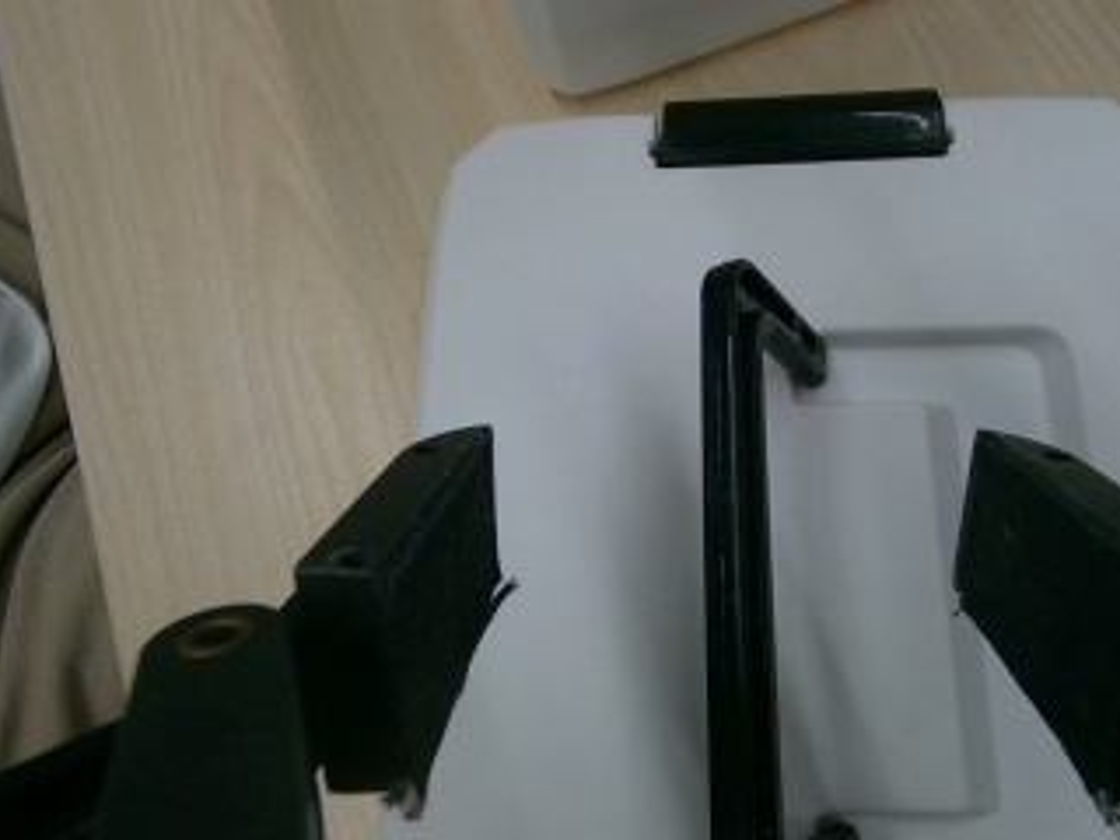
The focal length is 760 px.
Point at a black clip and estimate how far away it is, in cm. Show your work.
Position in the image: (803, 127)
Opposite edges: (655, 136), (941, 122)
Apparent size = sqrt((941 - 655)^2 + (136 - 122)^2) = 286 px
Real size ≈ 6.8 cm
Depth = focal length * real size / apparent size = 760 * 6.8 / 286 = 18.1 cm
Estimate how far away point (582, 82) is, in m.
0.213
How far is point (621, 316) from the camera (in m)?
0.173
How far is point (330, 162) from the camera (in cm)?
22.3
